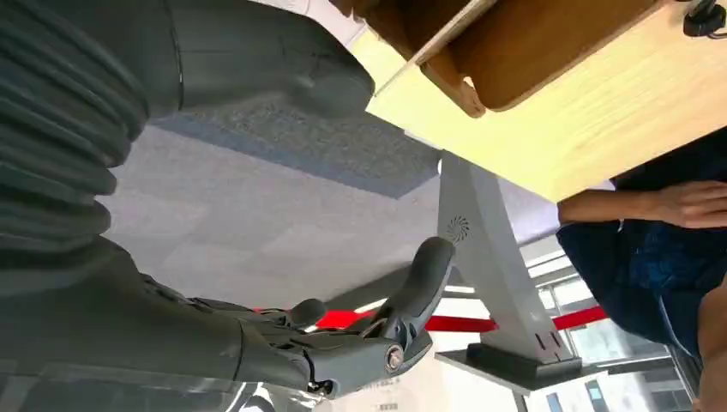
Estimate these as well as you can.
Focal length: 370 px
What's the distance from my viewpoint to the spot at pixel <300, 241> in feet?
8.4
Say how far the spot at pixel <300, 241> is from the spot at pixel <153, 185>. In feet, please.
3.5
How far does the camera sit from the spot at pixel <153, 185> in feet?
5.6
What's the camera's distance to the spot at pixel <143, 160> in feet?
5.0
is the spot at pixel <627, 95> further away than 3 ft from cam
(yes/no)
No
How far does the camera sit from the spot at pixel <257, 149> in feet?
5.2
